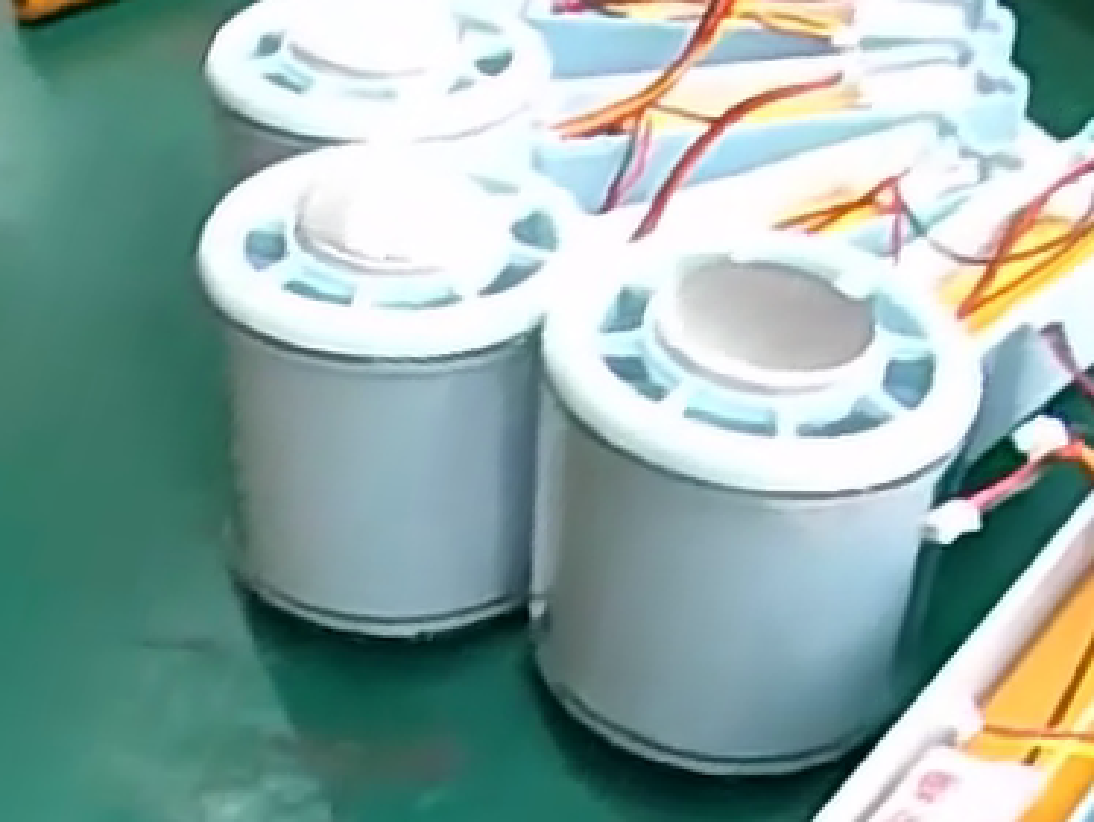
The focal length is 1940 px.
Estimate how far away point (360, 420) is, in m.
0.272
